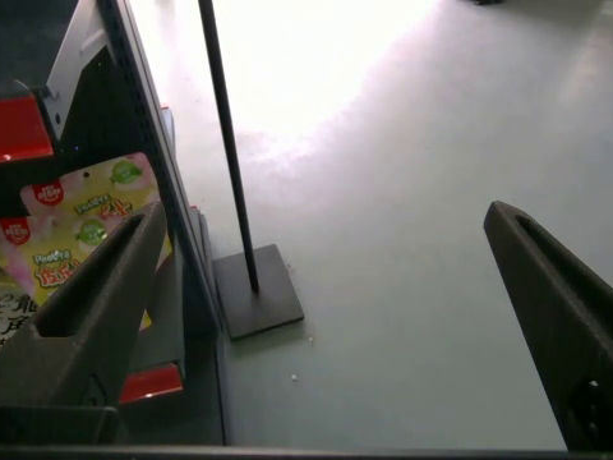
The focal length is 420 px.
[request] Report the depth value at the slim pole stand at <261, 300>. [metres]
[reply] 1.205 m, roughly.
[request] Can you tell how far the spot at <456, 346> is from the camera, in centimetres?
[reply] 123.1 cm or so.
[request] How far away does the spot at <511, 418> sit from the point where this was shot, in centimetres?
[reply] It's about 110.4 cm away.
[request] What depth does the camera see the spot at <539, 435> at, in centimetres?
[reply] It's 107.6 cm away.
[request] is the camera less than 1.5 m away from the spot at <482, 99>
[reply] no
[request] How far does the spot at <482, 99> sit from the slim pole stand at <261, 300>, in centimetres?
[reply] Approximately 156.3 cm.
